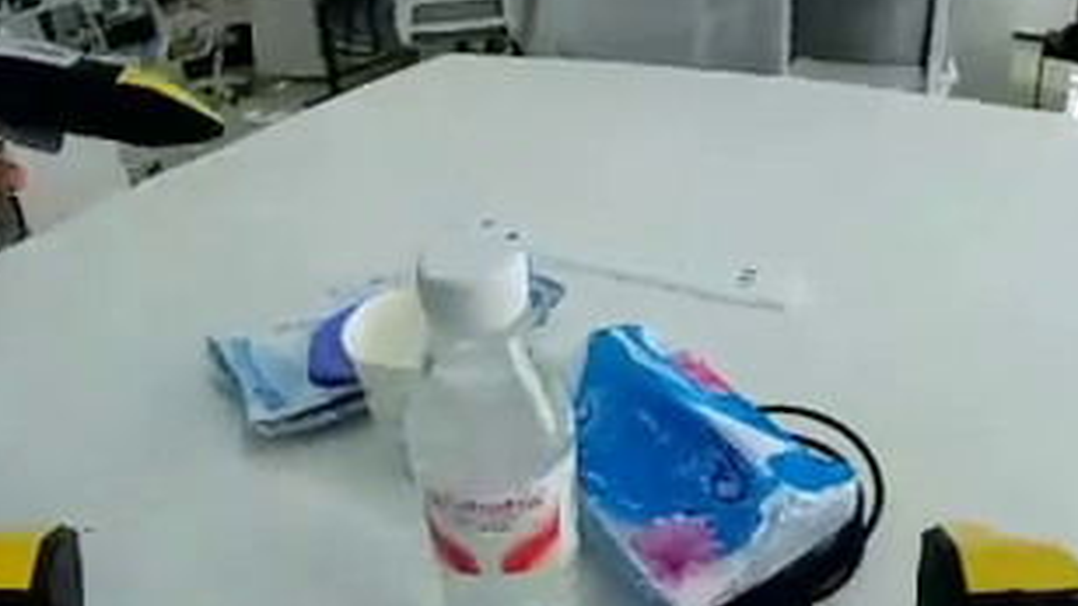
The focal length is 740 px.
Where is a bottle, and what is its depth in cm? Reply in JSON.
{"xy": [484, 422], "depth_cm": 21.8}
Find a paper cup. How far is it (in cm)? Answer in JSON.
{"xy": [386, 338], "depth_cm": 38.6}
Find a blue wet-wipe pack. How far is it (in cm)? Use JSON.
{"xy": [705, 495], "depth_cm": 27.9}
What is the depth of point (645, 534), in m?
0.280
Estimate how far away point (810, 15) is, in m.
1.574
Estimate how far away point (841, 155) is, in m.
0.744
